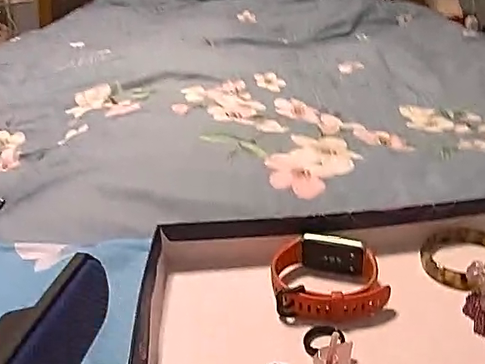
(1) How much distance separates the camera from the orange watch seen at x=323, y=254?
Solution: I'd say 317 millimeters.
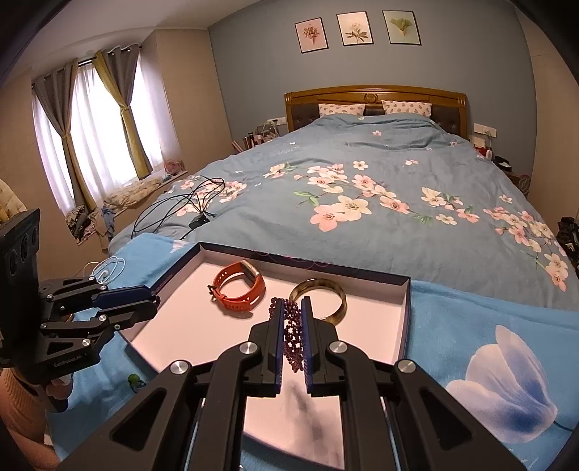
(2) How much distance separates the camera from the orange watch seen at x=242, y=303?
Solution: I'd say 233 millimeters.
